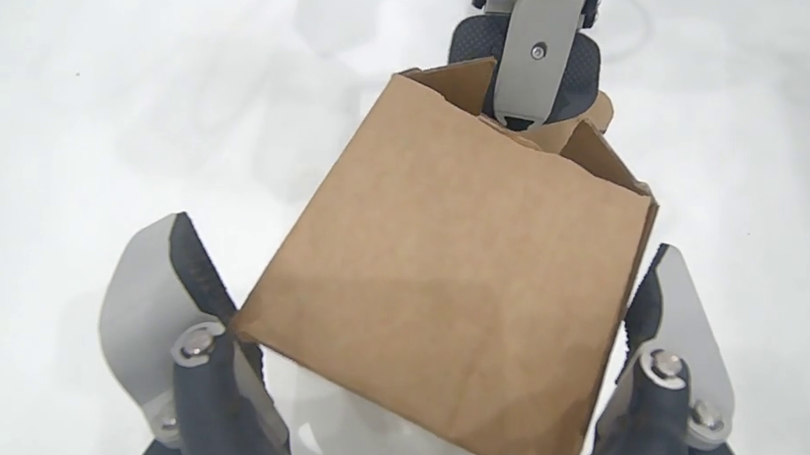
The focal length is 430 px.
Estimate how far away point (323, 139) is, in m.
0.197
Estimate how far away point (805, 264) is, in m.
0.210
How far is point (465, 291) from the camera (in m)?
0.099
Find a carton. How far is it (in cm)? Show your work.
Pixel: (466, 231)
Opposite edges: (326, 178), (615, 326)
Size in the image = sqrt((615 - 326)^2 + (326 - 178)^2) = 325 px
Physical size: about 8.2 cm
Depth = focal length * physical size / size in the image = 430 * 8.2 / 325 = 10.8 cm
